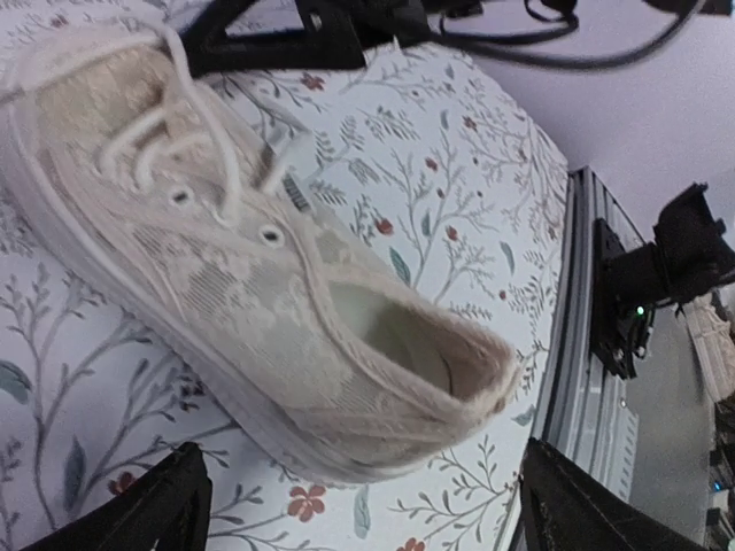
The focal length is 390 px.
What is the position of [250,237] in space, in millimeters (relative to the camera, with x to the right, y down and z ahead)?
(-33, -10, 110)

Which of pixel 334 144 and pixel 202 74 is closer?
pixel 202 74

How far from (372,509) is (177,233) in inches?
5.69

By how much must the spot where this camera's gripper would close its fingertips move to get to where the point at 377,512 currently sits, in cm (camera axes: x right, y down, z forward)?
(0.6, 6.1, 6.5)

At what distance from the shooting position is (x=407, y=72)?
1.047ft

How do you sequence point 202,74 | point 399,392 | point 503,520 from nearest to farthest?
point 399,392, point 202,74, point 503,520

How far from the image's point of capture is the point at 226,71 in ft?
0.469

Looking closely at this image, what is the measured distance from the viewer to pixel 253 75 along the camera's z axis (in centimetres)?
22.3

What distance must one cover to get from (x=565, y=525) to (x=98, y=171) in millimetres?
157

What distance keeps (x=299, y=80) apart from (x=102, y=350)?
205mm

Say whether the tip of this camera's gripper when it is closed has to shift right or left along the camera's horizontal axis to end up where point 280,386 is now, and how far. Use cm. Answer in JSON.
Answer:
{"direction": "left", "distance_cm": 2.4}

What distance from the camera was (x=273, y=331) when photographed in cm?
10.7

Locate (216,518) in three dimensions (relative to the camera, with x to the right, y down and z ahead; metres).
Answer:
(-0.058, 0.097, 0.125)

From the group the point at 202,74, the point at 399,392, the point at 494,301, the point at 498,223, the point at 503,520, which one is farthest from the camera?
the point at 498,223

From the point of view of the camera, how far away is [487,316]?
9.72 inches

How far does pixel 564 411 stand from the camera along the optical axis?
25.5 cm

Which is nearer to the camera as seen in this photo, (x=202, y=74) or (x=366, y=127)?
(x=202, y=74)

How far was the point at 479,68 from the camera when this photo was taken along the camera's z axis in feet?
1.374

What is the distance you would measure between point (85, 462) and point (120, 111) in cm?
13.4

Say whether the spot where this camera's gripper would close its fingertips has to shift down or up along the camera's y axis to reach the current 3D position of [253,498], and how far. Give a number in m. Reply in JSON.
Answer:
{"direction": "down", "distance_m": 0.040}

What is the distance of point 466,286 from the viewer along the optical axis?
24.7cm

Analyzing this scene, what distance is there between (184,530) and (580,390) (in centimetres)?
29.7

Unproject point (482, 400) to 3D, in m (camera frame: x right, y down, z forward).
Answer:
(0.037, 0.041, 0.115)

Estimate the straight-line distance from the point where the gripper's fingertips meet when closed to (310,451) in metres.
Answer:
0.035

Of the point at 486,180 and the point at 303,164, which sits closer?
the point at 303,164

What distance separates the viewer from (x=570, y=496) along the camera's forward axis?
0.212ft

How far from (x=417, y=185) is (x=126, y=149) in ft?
0.626
